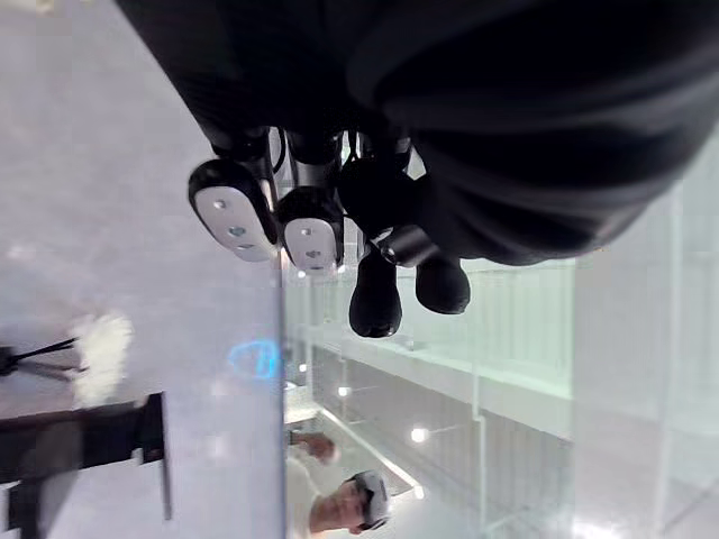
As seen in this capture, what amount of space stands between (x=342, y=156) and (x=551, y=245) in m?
0.06

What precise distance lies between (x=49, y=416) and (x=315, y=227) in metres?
0.30

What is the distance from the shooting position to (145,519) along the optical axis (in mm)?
325

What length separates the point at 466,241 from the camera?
0.08 meters

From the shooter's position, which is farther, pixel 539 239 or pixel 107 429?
pixel 107 429

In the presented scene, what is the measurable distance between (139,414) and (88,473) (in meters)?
0.10

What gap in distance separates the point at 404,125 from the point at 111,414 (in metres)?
0.31

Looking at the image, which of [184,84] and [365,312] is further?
[365,312]

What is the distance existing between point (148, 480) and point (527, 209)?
16.10 inches

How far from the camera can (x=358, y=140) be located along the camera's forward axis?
9.6cm

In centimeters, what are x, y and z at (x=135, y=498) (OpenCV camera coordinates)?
(-21.7, 20.2, 32.1)

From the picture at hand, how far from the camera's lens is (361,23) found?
0.166 ft

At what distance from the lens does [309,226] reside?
0.341ft

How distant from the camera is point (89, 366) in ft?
0.99

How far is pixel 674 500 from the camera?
496 mm

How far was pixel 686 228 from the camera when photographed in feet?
1.54

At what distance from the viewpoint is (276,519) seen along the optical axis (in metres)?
0.39

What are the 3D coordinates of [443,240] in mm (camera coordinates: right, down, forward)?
(19, -11, 87)

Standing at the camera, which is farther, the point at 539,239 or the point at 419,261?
the point at 419,261

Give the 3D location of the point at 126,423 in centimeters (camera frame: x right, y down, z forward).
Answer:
(-18.5, 10.9, 26.4)

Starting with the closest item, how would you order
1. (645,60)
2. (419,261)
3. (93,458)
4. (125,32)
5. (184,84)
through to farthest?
(645,60) → (184,84) → (419,261) → (93,458) → (125,32)

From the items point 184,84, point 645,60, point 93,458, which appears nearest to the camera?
point 645,60

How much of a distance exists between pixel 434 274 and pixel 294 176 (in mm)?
52
